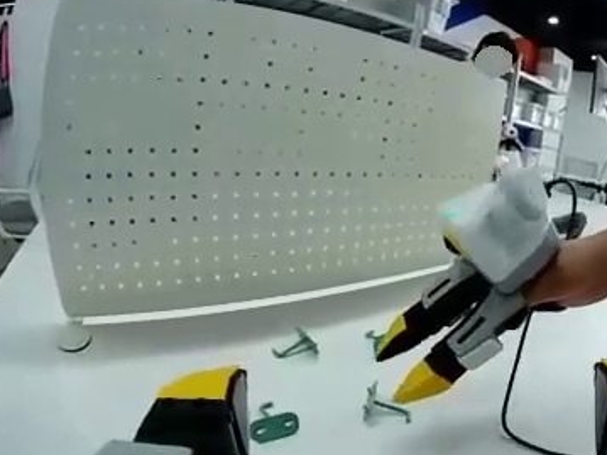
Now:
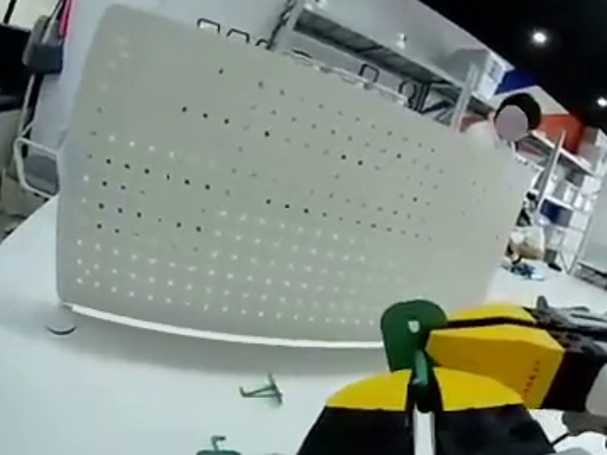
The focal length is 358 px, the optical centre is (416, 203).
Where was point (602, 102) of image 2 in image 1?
[553, 21]
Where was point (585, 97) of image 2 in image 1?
[536, 18]
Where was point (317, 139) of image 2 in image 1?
[296, 80]
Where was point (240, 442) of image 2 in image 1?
[290, 403]
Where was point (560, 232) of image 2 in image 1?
[534, 153]
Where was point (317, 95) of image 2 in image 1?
[289, 37]
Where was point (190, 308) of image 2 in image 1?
[202, 284]
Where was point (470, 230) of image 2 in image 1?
[459, 147]
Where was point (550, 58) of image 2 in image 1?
out of view
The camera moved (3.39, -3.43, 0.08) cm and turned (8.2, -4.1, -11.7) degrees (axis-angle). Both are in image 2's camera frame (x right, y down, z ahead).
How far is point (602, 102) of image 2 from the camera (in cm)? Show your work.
Match in image 1: (553, 21)
Lens distortion: too large to triangulate
Depth ≈ 445.4 cm
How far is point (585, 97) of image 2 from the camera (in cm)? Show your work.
Match in image 1: (536, 18)
Lens distortion: too large to triangulate
Depth ≈ 456.6 cm
